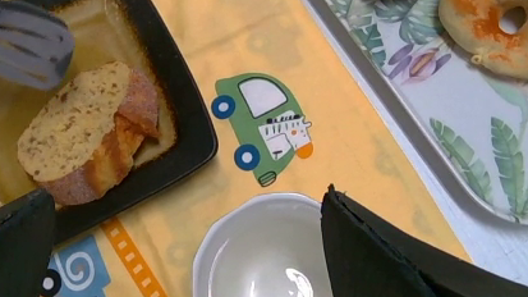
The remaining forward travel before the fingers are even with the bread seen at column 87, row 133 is 13.7 cm.
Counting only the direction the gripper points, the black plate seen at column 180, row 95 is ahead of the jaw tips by 16.8 cm.
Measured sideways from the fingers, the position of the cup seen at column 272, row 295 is 3.7 cm right.
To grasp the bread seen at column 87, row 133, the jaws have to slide left.
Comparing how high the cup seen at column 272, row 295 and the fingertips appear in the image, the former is lower.
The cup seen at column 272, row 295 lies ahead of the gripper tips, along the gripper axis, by 1.4 cm.
